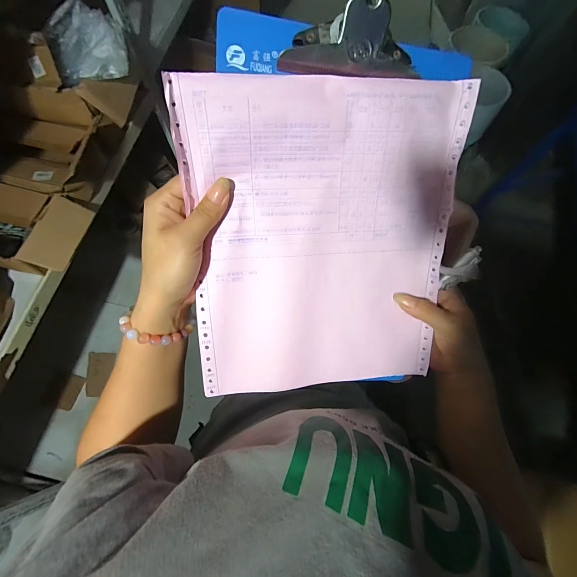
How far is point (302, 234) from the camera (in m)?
0.260
